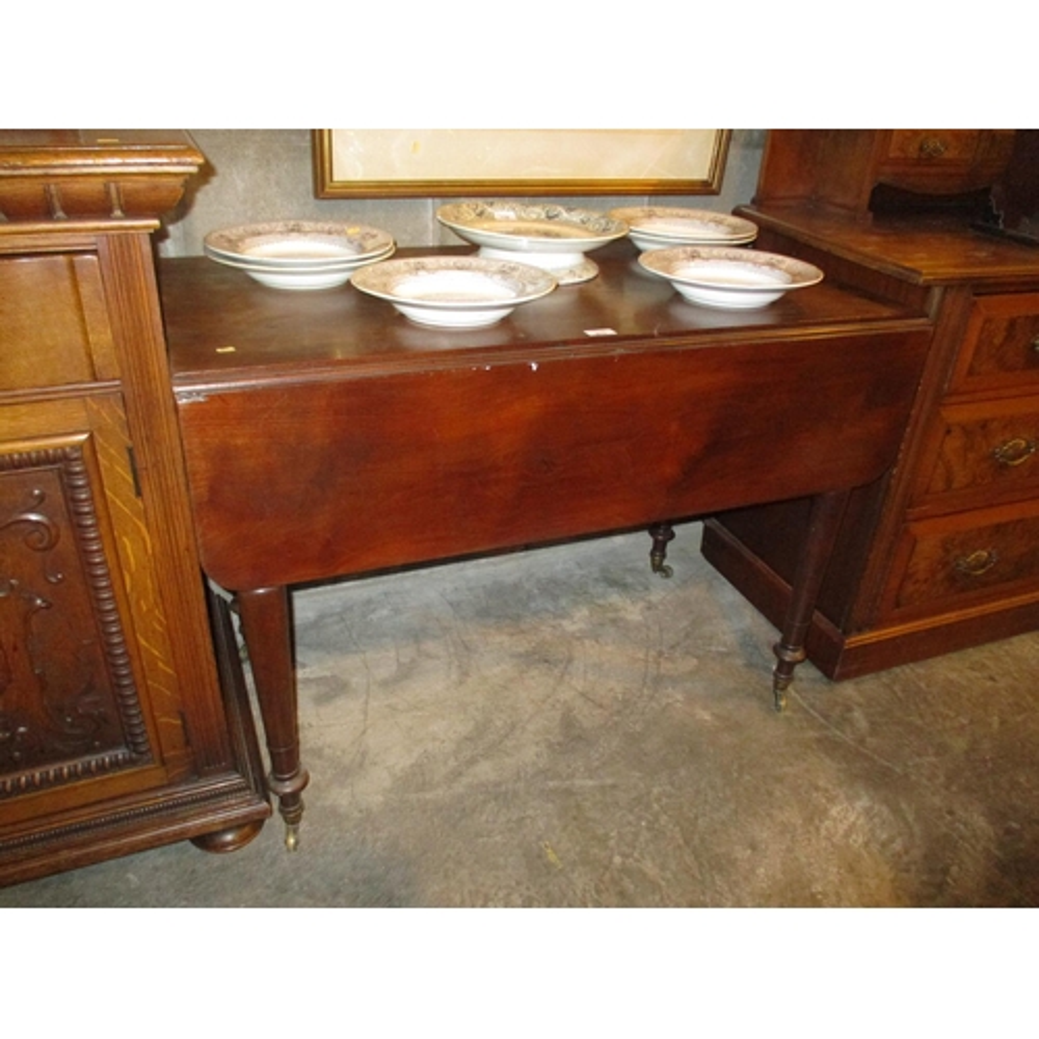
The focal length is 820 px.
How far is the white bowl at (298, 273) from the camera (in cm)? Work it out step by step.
Opposite edges: (204, 250), (389, 257)
Actual span ≈ 28.4 cm
Span in pixels = √((389 − 204)² + (257 − 250)²) = 185 px
Distance from the camera = focal length × actual span / span in pixels = 820 × 28.4 / 185 = 125.9 cm
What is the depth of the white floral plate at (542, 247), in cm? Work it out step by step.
Opposite edges: (439, 206), (624, 236)
Actual span ≈ 32.8 cm
Span in pixels = √((624 − 439)² + (236 − 206)²) = 187 px
Distance from the camera = focal length × actual span / span in pixels = 820 × 32.8 / 187 = 143.8 cm
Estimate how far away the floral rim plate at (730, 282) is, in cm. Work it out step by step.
Opposite edges: (638, 263), (823, 278)
Actual span ≈ 32.5 cm
Span in pixels = √((823 − 638)² + (278 − 263)²) = 186 px
Distance from the camera = focal length × actual span / span in pixels = 820 × 32.5 / 186 = 143.3 cm
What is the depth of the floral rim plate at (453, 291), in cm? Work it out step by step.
Opposite edges: (350, 284), (556, 284)
Actual span ≈ 31.5 cm
Span in pixels = 556 − 350 = 206 px
Distance from the camera = focal length × actual span / span in pixels = 820 × 31.5 / 206 = 125.4 cm
